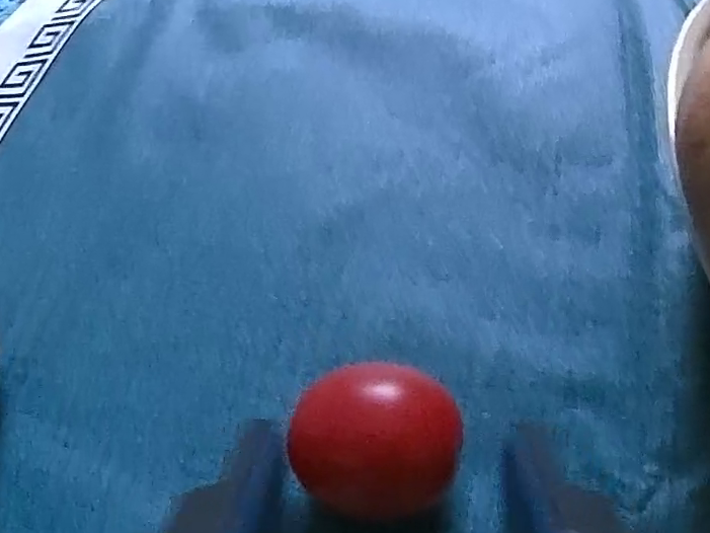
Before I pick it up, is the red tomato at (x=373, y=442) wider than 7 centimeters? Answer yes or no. No
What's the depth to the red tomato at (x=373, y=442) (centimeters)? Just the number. 10.6
